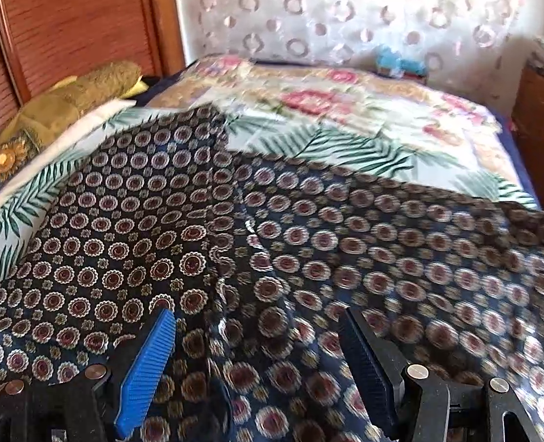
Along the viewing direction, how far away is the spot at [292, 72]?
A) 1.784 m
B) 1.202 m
B
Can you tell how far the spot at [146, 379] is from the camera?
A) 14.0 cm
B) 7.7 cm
B
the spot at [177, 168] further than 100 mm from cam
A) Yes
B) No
A
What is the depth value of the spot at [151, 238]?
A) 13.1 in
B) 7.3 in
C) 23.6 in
B
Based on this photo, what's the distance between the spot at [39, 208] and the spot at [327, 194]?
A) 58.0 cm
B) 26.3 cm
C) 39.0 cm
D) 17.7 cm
B
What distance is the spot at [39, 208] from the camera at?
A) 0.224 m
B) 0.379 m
A
